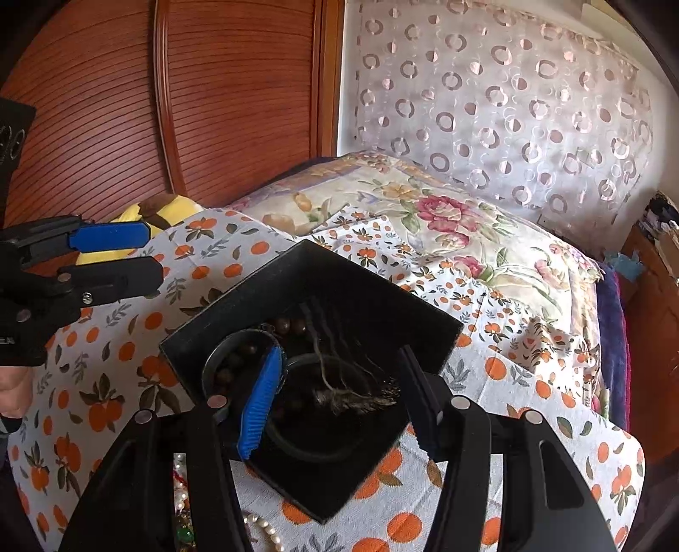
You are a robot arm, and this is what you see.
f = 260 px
How far back from the lens is point (x=469, y=136)? Reply in plain English. Roughly 55.8 inches.
How far back from the lens is point (x=524, y=132)? Reply in plain English. Roughly 45.5 inches.
How far back from the lens is point (x=413, y=268)? Reply in plain English. Roughly 24.6 inches.
How far back from the lens is point (x=363, y=315)? Reply in plain English. Roughly 6.9 inches.
How far back from the lens is point (x=560, y=333)? Reply in plain English. Roughly 18.0 inches.
How far back from the lens is point (x=476, y=480)? Reply in plain English. Roughly 1.7 inches.
What is the depth value of point (x=501, y=325)? Reply in plain English. Maybe 20.8 inches.
